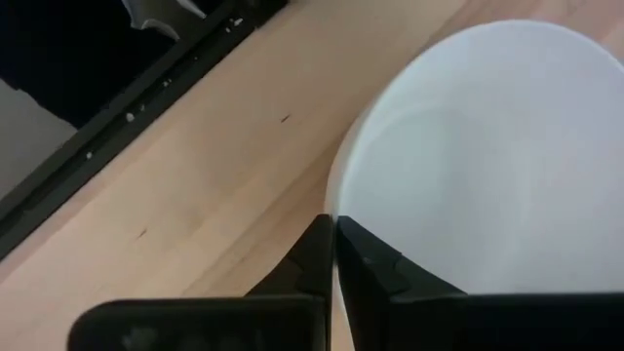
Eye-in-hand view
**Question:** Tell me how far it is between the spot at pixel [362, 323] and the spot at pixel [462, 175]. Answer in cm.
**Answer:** distance from the spot at pixel [362, 323] to the spot at pixel [462, 175] is roughly 11.4 cm

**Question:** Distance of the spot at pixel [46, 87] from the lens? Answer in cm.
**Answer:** The camera depth at the spot at pixel [46, 87] is 14.7 cm.

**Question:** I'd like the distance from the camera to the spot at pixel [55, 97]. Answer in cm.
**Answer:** The distance between the lens and the spot at pixel [55, 97] is 14.8 cm.

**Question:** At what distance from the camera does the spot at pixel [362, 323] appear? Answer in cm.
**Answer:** In this image, the depth of the spot at pixel [362, 323] is roughly 7.7 cm.

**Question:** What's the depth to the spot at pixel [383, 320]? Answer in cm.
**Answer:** The camera's distance to the spot at pixel [383, 320] comes out to 6.3 cm.

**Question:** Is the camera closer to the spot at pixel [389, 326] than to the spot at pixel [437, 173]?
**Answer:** yes

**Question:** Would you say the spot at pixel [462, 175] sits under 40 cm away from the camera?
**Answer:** yes

